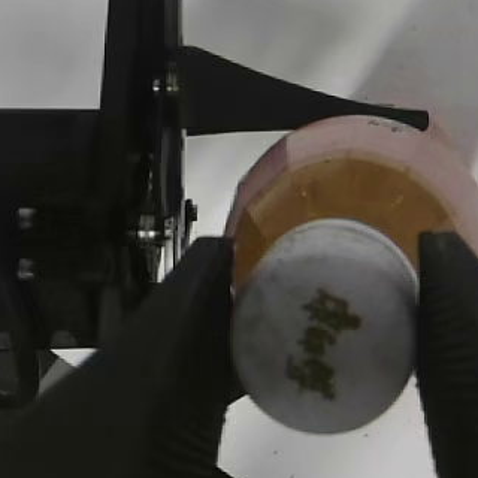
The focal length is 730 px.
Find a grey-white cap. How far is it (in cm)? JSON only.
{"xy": [323, 318], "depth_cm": 11.0}
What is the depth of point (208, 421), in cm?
10.0
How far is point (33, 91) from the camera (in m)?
0.35
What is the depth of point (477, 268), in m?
0.10
